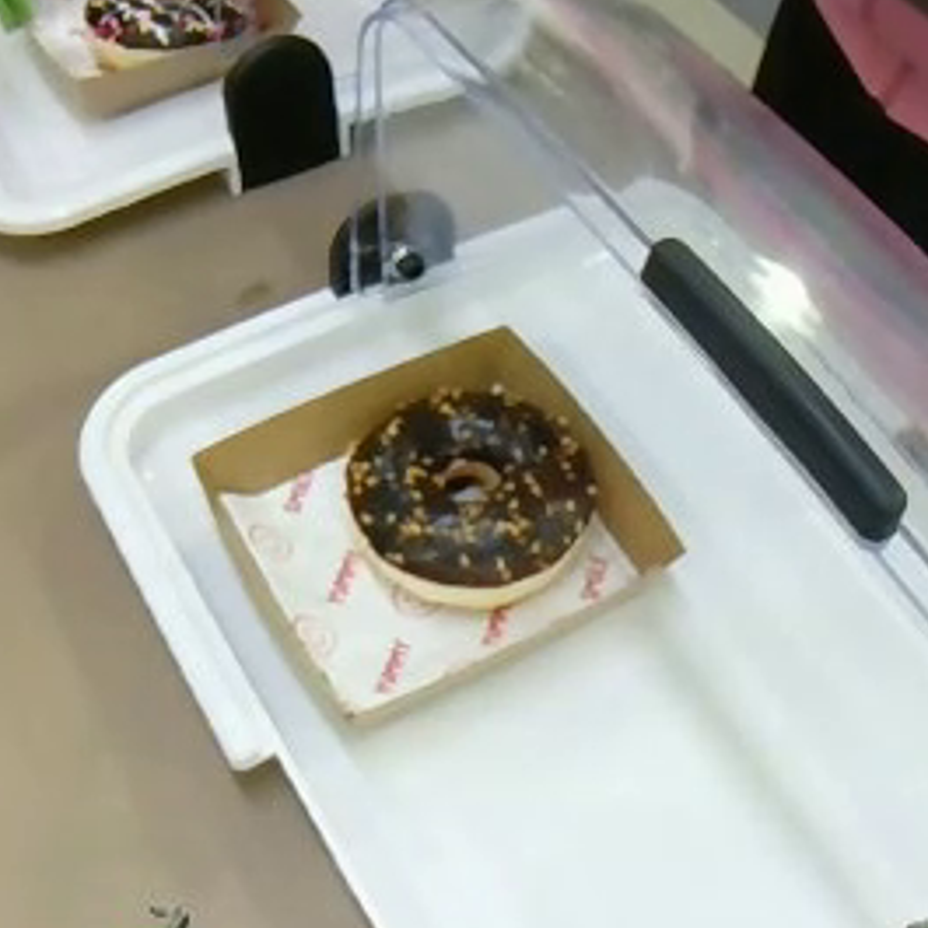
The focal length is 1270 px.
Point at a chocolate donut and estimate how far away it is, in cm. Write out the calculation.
Pixel: (471, 485)
Edges: (368, 549), (578, 444)
Size in pixels = sqrt((578 - 368)**2 + (549 - 444)**2) = 235 px
True size ~ 9.1 cm
Distance = focal length * true size / size in pixels = 1270 * 9.1 / 235 = 49.2 cm
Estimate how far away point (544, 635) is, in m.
0.45
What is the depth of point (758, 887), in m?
0.43
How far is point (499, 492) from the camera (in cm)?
47.4
